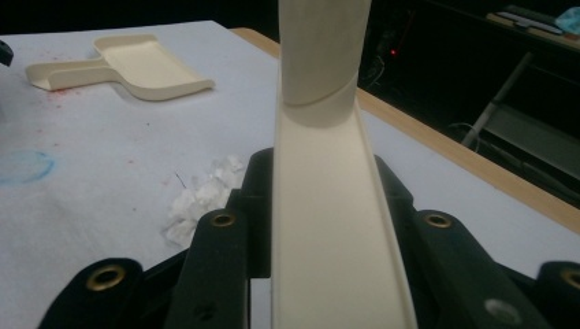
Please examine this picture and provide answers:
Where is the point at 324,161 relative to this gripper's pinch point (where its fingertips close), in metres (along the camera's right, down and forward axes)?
(0.002, -0.007, -0.024)

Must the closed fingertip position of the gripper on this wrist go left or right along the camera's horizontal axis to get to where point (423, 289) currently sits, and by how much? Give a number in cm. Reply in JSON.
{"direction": "right", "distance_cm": 2.0}

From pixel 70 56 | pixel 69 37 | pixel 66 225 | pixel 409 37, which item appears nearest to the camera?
pixel 66 225

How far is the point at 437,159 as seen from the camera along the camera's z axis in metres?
0.38

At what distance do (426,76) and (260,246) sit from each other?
1.85 metres

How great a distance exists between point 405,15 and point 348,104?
6.306 ft

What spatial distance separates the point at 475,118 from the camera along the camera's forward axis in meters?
1.49

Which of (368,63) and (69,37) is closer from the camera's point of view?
(69,37)

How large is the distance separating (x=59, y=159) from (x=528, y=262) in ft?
1.43

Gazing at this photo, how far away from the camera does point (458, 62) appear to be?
1.50 meters

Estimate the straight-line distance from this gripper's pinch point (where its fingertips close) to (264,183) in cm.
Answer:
2.9

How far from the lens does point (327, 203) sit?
0.08m

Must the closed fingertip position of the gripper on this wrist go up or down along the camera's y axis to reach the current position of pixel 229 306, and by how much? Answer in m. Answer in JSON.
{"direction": "down", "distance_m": 0.017}

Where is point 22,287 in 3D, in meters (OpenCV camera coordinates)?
(-0.165, 0.076, 0.183)

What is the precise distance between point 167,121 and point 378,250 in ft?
1.04

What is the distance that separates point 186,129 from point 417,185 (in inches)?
10.41

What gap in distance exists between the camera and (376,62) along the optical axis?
1827 mm

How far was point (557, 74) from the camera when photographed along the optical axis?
3.891 ft

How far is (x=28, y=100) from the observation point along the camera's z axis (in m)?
0.32

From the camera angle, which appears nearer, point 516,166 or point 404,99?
point 516,166

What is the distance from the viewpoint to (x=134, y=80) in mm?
389

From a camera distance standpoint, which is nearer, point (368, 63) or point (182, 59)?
point (182, 59)

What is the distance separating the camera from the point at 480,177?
39.2 centimetres

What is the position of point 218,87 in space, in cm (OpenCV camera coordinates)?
(-10.0, -10.8, 41.7)

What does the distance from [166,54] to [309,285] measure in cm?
48.0

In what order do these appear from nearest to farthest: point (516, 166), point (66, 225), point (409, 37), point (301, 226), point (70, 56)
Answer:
point (301, 226)
point (66, 225)
point (70, 56)
point (516, 166)
point (409, 37)

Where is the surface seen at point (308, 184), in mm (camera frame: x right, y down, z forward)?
(5, 6, 83)
